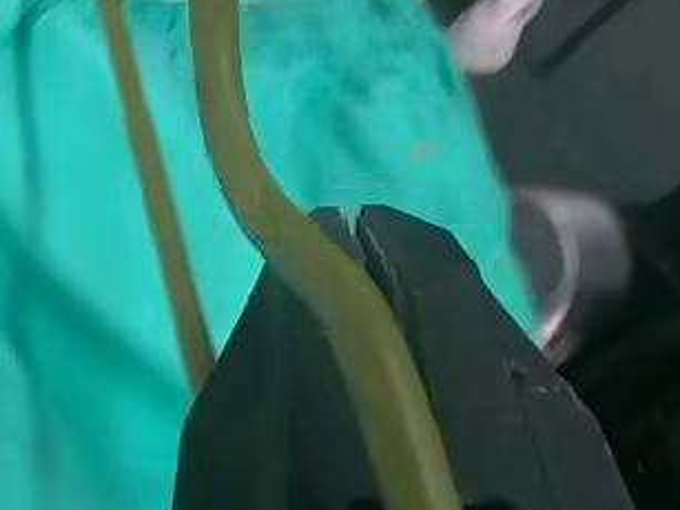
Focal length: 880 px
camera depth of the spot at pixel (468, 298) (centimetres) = 7
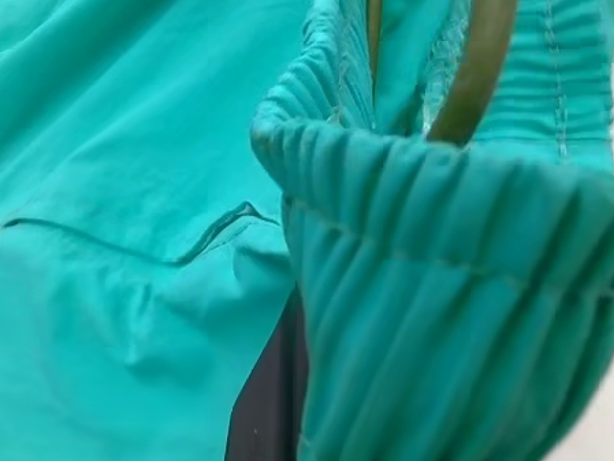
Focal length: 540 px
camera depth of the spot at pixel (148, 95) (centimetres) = 16
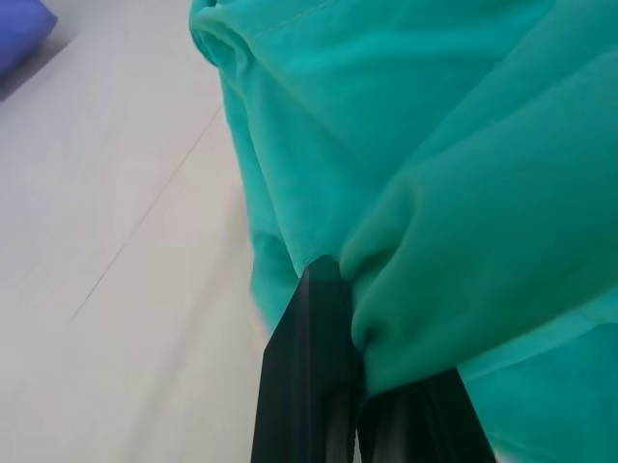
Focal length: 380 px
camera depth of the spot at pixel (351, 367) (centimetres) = 6
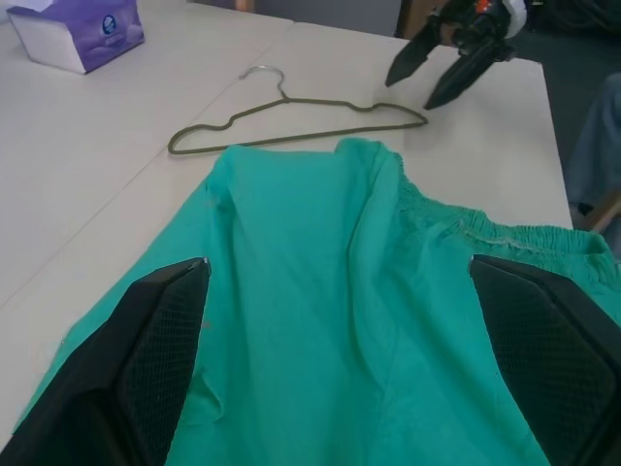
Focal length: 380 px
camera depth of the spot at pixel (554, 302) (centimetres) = 7
